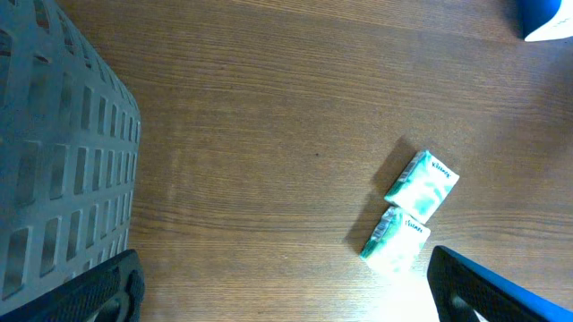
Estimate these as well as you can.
How much should the hand move in the plane normal to the approach direction to point right at the grey slotted basket at [70, 120]? A rough figure will do.

Left 112 mm / up 26 mm

How much farther forward along the gripper's pointing direction is the grey slotted basket at [70, 120] than the fingertips? A rough figure will do.

73 mm

